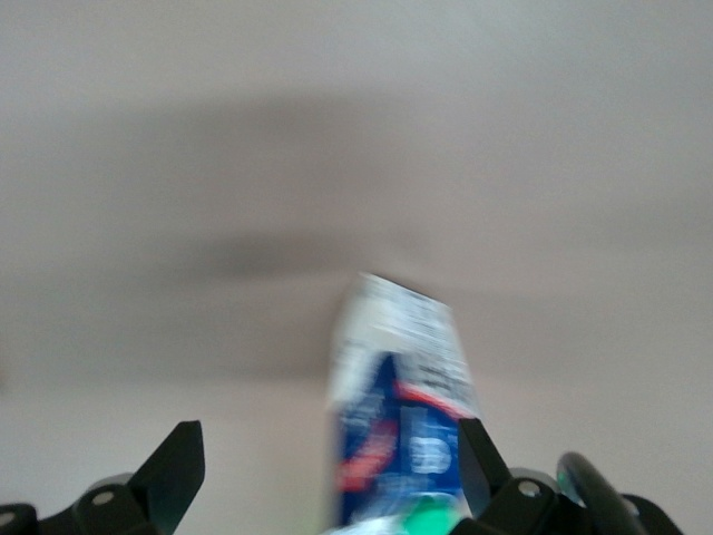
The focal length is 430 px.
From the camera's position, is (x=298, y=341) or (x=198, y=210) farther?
(x=298, y=341)

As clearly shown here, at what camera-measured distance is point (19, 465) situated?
496mm

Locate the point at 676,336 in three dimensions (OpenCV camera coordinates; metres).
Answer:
(0.300, 0.063, 0.404)

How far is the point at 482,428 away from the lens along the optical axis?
0.455ft

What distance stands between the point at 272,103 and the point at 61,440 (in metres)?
0.442

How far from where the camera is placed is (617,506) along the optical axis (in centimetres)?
9.5

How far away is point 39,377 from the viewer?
0.443m

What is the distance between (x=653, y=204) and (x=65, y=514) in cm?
41.8

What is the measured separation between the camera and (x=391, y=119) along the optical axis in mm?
333

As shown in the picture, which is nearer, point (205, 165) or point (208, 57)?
point (208, 57)

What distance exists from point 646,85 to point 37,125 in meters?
0.472

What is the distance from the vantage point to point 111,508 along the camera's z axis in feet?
0.324

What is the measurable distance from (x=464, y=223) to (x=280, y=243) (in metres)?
0.159

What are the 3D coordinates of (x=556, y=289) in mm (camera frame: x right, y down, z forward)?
(178, 18, 387)

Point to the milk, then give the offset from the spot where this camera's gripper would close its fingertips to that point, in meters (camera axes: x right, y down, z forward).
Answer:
(407, 412), offset (0.039, 0.025, 0.090)

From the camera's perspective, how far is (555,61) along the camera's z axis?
313 mm

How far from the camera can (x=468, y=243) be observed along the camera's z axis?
1.221 ft

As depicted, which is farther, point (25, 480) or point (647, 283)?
point (25, 480)
